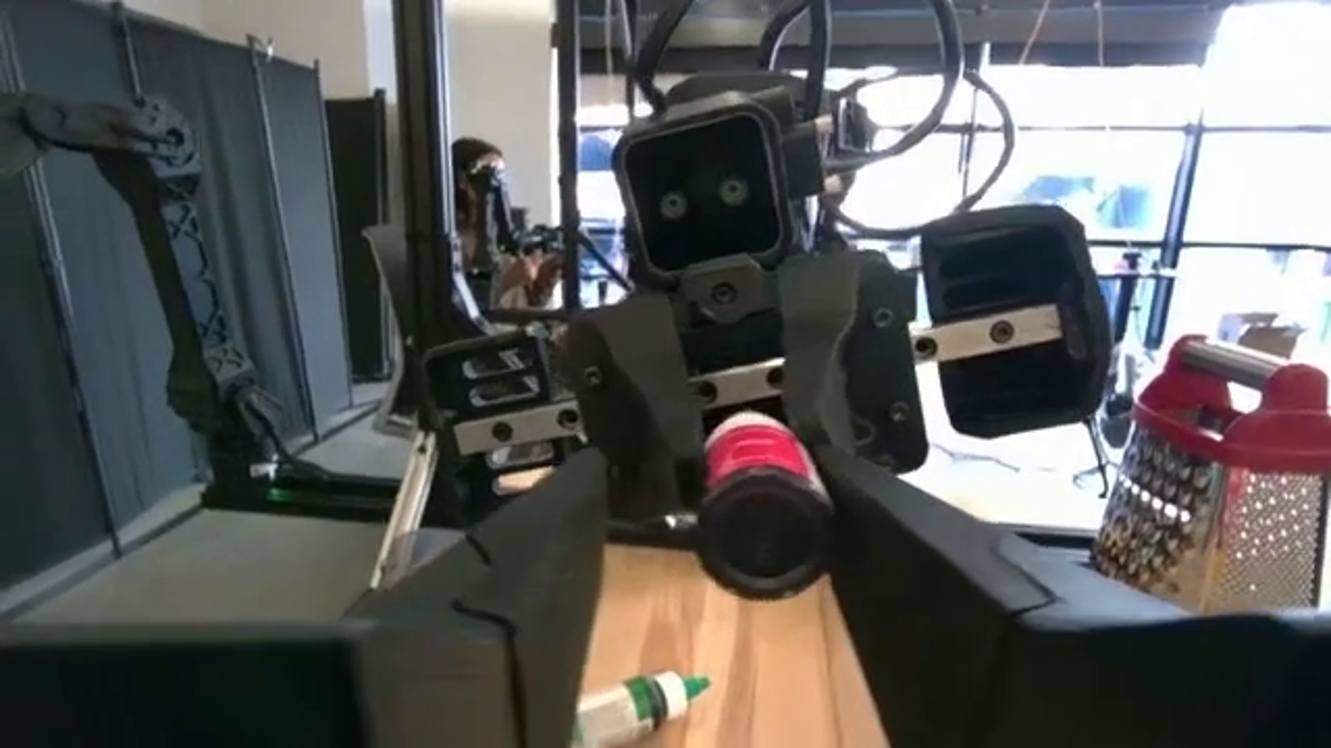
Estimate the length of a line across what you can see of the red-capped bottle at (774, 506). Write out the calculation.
True size ≈ 1.8 cm
Edge pixels: (701, 501), (833, 511)
Apparent size = √((833 − 701)² + (511 − 501)²) = 132 px
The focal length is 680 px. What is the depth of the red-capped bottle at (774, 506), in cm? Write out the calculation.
Distance from the camera = focal length × true size ÷ apparent size = 680 × 1.8 ÷ 132 = 9.3 cm
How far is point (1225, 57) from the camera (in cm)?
362.3
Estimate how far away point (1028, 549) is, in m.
0.071
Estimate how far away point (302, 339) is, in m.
3.224
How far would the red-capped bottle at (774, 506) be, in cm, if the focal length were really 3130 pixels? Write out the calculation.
Distance from the camera = focal length × true size ÷ apparent size = 3130 × 1.8 ÷ 132 = 42.7 cm
